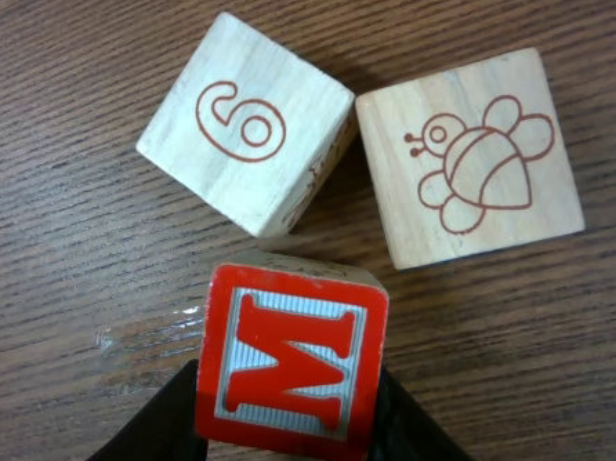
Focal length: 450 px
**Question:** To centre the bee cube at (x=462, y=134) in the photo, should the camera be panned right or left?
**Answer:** Right

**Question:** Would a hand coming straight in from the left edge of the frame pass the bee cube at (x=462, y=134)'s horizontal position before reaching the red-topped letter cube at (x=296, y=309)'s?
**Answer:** No

